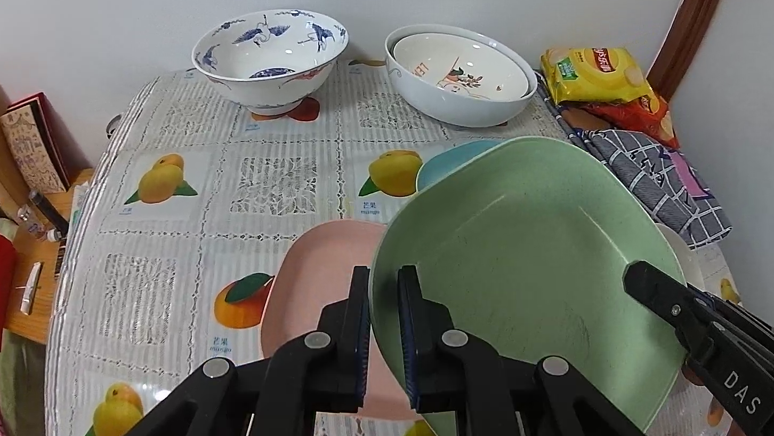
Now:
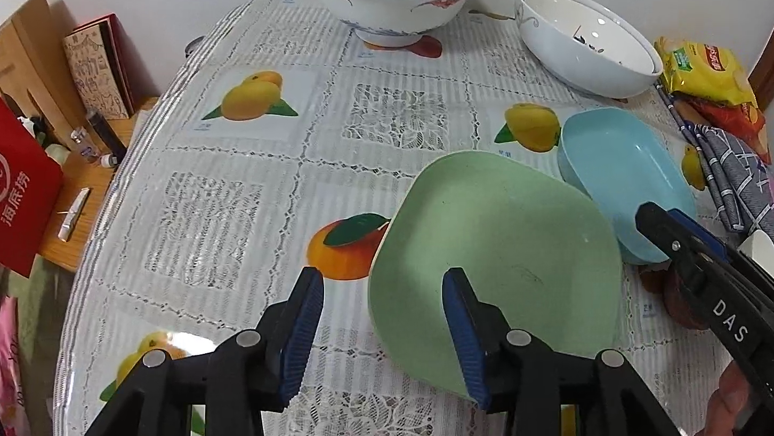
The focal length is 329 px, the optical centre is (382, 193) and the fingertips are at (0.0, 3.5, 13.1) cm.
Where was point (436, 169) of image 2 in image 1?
[305, 240]
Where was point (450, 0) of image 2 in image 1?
[312, 72]
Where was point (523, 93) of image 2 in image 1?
[393, 140]
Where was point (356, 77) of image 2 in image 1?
[243, 151]
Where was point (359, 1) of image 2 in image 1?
[237, 86]
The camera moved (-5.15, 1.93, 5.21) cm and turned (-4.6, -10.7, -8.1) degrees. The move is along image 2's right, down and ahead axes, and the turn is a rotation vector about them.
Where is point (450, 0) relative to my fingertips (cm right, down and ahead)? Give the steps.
In image 1: (312, 72)
Lens distortion: too large to triangulate
Estimated depth ~ 24.2 cm
Right of the camera ~ 5.8 cm
Down from the camera ~ -16.5 cm
Offset = (right, down, depth) - fingertips = (5.8, -16.5, 24.2) - (0.0, 3.5, 13.1) = (5.8, -20.0, 11.1) cm
Between the fingers? no
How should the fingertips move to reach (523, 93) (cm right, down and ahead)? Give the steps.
In image 1: (393, 140)
Lens distortion: too large to triangulate
Estimated depth ~ 29.0 cm
Right of the camera ~ 13.8 cm
Down from the camera ~ -9.8 cm
Offset = (right, down, depth) - fingertips = (13.8, -9.8, 29.0) - (0.0, 3.5, 13.1) = (13.8, -13.3, 15.9) cm
Between the fingers? no
